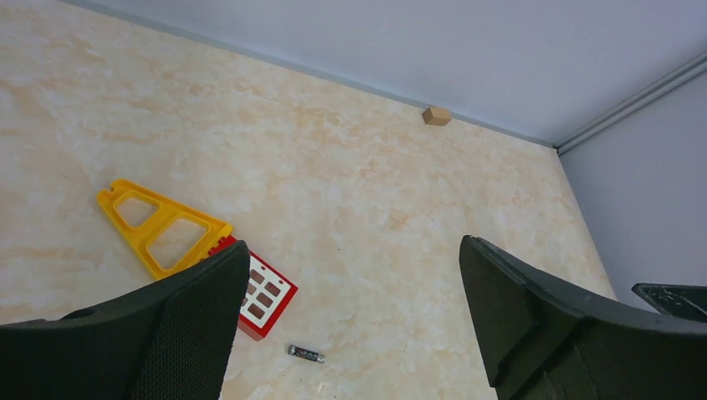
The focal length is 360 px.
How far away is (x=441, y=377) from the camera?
0.474m

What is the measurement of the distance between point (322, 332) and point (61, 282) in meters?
0.263

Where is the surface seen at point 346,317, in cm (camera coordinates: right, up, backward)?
(-1.6, -14.5, -44.7)

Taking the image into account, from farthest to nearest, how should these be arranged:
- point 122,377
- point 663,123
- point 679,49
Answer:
point 663,123 → point 679,49 → point 122,377

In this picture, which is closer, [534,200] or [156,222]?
[156,222]

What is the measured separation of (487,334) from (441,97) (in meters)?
0.691

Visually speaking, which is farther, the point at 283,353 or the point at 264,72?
the point at 264,72

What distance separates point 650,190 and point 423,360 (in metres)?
0.674

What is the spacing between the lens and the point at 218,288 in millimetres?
113

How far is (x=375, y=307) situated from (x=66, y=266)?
1.104 ft

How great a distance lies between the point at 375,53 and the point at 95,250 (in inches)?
19.51

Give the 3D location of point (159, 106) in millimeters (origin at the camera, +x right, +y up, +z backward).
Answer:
(-251, 118, -449)

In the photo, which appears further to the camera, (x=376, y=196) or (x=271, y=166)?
(x=376, y=196)

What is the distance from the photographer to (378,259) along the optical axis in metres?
0.508

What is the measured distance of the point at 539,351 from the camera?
8.5 centimetres

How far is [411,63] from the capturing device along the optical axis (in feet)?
2.132

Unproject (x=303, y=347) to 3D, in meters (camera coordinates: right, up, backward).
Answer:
(-0.064, -0.166, -0.407)

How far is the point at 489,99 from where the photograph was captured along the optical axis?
0.767 meters

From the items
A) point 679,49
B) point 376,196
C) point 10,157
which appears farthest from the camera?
point 679,49

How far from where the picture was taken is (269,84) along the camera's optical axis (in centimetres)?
55.3

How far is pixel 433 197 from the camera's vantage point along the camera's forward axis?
2.030 ft

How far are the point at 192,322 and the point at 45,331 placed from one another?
0.046 meters

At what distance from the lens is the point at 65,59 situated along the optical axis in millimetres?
418
